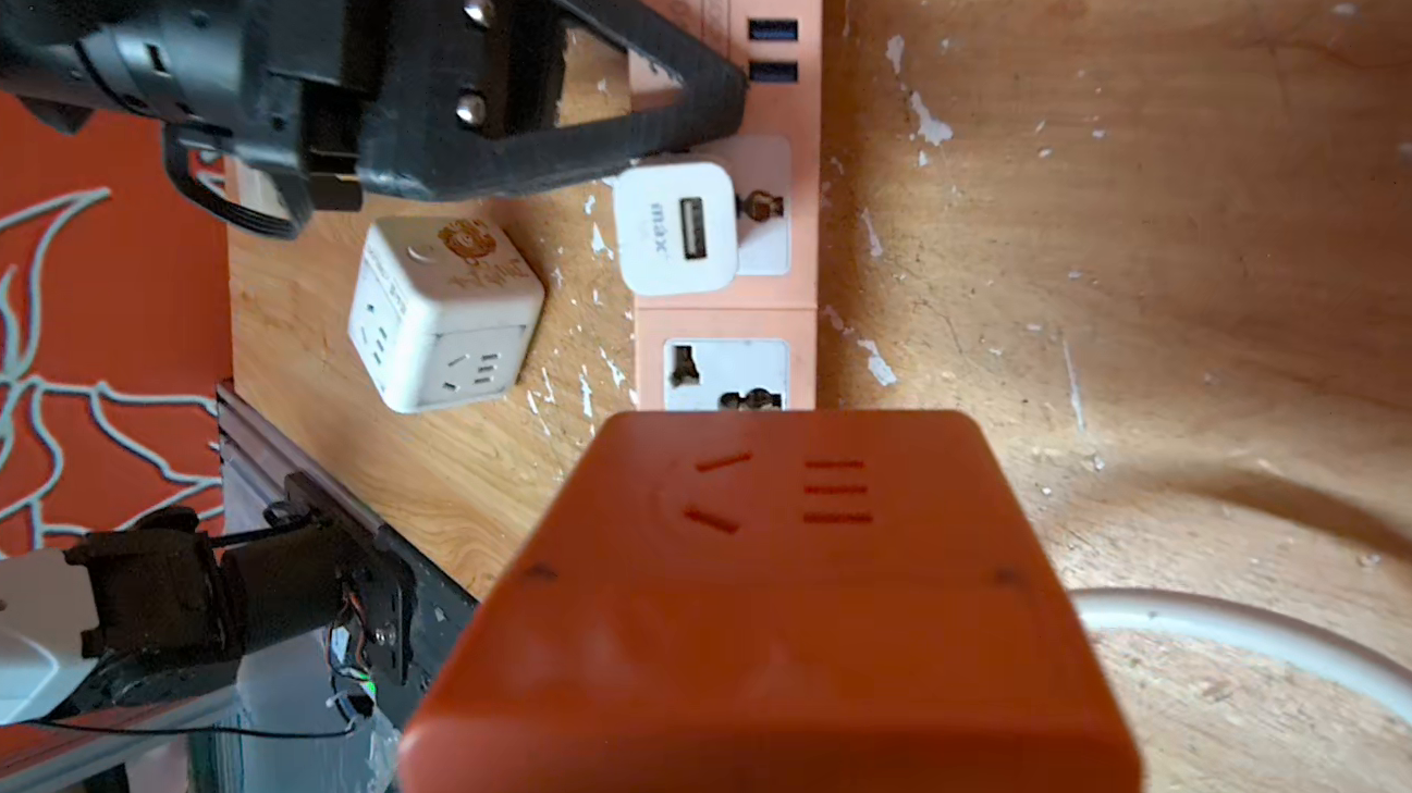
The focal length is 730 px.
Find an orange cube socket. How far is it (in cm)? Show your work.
Location: (766, 648)
Opposite edges: (424, 702), (1116, 702)
Apparent span = 1116 - 424 = 692 px
Physical span: about 5.6 cm
Distance from the camera = focal length * physical span / apparent span = 730 * 5.6 / 692 = 5.9 cm
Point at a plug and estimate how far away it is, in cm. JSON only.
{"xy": [677, 230], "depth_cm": 17.9}
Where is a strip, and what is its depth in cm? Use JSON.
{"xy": [728, 357], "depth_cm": 19.8}
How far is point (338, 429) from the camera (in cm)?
49.1
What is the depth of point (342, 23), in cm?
16.3
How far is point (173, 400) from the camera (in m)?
0.668
